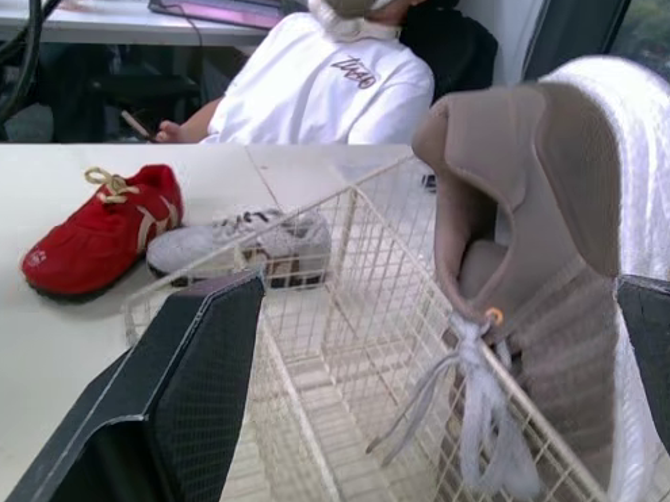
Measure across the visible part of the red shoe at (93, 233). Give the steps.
Physical size ≈ 16.1 cm
Endpoints: (34, 288), (166, 167)
Size in pixels = √((166 − 34)² + (288 − 167)²) = 179 px
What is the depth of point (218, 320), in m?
0.078
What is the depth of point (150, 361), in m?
0.065
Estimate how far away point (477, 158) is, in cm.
22.3
